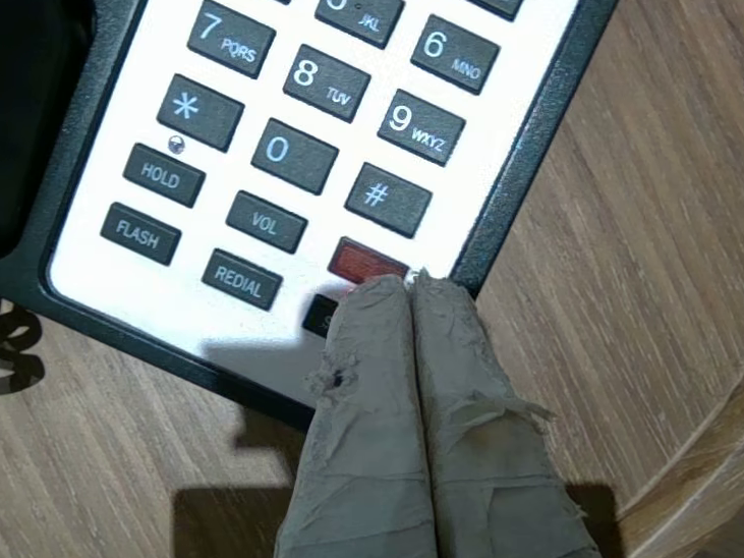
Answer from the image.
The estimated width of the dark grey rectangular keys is 1.0 centimeters.
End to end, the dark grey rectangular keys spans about 1.4 centimeters.
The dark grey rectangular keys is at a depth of 12.7 centimeters.
